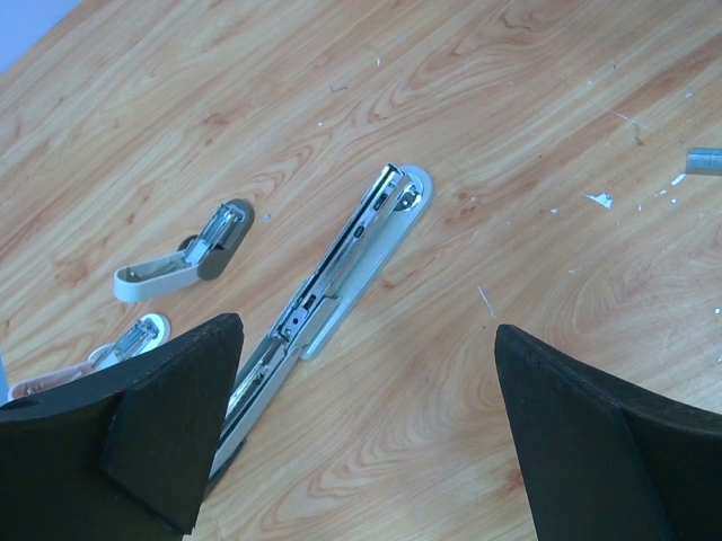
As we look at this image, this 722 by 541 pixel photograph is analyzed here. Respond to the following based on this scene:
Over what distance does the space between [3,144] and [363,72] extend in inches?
15.51

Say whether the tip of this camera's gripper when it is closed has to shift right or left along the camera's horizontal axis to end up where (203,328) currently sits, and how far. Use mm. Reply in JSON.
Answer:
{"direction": "left", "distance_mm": 48}

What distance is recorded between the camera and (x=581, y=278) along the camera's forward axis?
26.4 centimetres

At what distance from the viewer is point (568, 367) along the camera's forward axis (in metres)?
0.10

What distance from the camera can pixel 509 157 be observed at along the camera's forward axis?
29.2 cm

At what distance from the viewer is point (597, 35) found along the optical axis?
289 mm

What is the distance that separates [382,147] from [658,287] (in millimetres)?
199

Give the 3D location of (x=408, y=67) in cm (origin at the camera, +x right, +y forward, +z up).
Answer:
(3.1, 32.8, 15.5)

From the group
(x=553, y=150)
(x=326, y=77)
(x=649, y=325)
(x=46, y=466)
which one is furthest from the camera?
(x=326, y=77)

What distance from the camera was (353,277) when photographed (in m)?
0.30

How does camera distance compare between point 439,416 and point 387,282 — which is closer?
point 439,416

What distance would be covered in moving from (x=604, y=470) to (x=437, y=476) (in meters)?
0.21

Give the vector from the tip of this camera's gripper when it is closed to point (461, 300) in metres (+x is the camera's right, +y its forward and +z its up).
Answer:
(0.061, 0.134, 0.002)

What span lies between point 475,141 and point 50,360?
1.300 feet

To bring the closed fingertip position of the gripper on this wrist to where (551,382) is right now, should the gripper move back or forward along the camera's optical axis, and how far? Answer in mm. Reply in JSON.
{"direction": "back", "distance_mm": 48}

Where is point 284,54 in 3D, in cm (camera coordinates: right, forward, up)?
(-6.9, 36.5, 18.4)

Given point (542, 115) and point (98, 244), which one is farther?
point (98, 244)

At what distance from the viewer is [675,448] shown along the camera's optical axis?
6.0cm

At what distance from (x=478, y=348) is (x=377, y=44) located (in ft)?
0.79

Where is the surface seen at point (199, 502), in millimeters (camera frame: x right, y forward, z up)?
(-45, 117, -61)

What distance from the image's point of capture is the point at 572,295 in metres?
0.26

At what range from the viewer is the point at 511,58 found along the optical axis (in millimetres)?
304

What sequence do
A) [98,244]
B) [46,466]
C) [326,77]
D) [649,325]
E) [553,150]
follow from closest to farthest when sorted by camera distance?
[46,466] → [649,325] → [553,150] → [326,77] → [98,244]

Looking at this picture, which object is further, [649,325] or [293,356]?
[293,356]

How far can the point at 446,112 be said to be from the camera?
31.2 centimetres

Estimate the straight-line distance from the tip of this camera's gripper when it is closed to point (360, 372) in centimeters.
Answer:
15.3

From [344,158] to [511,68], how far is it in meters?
0.13
